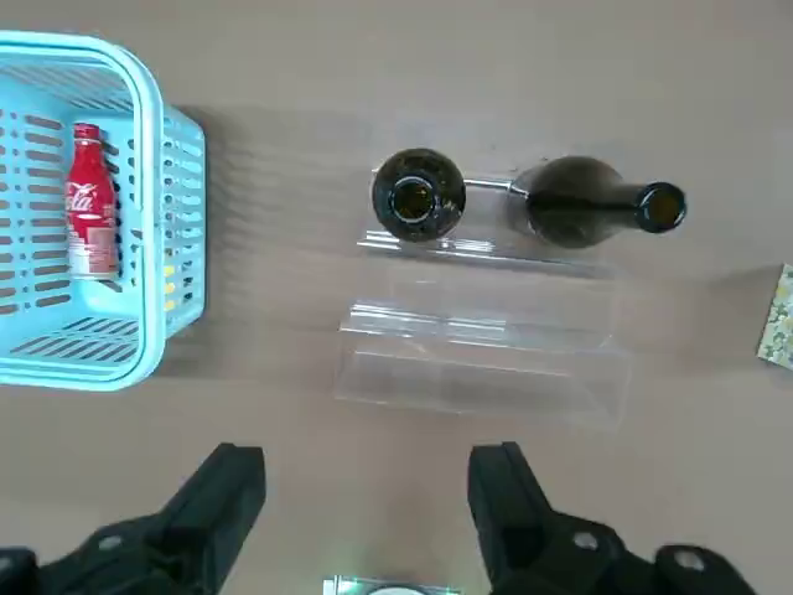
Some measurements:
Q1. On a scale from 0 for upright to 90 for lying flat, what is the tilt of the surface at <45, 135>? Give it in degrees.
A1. 1°

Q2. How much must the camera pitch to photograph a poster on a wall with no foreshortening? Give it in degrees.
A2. 80°

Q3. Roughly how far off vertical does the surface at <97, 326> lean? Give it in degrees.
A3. 4°

